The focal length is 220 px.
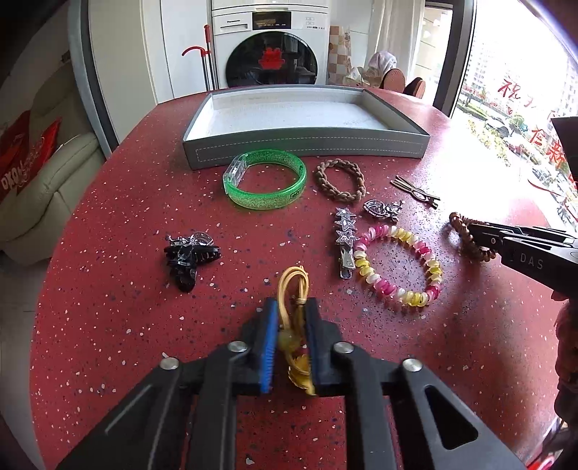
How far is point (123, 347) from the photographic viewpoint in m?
0.11

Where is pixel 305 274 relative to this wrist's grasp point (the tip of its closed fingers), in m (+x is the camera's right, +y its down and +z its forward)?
(0.009, -0.019, 0.001)

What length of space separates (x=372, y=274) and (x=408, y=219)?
7.6cm

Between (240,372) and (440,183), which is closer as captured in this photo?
(240,372)

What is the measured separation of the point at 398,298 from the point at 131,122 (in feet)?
3.77

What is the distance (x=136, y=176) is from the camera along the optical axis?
21.9 centimetres

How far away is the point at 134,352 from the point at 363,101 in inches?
19.21

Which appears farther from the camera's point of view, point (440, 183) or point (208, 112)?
point (208, 112)

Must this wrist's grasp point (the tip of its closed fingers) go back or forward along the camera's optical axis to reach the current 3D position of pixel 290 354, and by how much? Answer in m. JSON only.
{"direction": "back", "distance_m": 0.026}

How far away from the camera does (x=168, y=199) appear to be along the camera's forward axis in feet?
0.62

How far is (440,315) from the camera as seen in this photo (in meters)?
0.12

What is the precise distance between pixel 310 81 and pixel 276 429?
4.466 feet

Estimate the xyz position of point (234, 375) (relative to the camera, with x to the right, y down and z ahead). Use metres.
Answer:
(-0.019, 0.043, 0.064)

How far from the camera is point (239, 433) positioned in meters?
0.09

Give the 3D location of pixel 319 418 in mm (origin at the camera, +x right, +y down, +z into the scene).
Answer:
(15, 90, 91)

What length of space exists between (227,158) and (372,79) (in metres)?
1.02

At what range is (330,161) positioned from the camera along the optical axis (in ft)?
0.69

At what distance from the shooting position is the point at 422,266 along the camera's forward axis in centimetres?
14.7

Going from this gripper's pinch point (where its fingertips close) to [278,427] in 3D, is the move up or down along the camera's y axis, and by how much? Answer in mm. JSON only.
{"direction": "down", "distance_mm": 59}

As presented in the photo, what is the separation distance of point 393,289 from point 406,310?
0.063ft

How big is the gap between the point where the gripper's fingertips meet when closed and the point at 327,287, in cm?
2.6

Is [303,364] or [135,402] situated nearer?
[135,402]

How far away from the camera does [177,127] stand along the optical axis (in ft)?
0.97

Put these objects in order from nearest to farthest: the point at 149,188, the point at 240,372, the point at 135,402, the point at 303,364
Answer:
the point at 135,402
the point at 240,372
the point at 303,364
the point at 149,188

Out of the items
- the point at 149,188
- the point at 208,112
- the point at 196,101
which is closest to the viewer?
the point at 149,188

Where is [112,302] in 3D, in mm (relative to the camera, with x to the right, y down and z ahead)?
(-136, 42, 125)

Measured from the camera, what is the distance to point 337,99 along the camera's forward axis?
34.5 centimetres
